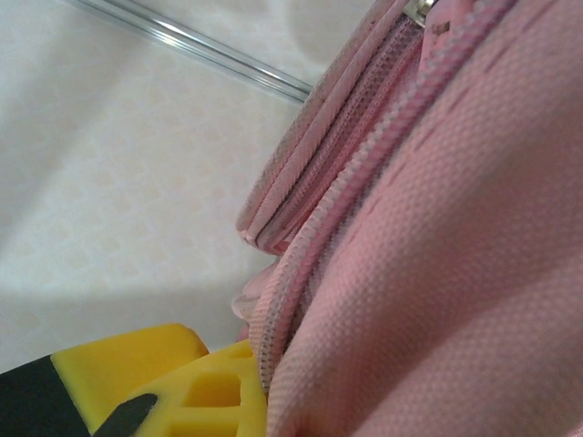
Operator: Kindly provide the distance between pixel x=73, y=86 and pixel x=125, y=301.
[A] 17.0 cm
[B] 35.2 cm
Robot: B
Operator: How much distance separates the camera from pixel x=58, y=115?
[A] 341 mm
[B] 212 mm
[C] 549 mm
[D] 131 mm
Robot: C
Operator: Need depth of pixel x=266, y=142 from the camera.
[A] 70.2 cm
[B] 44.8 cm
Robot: A
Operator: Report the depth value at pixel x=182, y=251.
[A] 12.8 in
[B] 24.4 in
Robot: B
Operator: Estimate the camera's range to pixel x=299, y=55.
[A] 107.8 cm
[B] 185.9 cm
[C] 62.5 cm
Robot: C
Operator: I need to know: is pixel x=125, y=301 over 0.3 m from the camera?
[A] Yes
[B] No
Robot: A
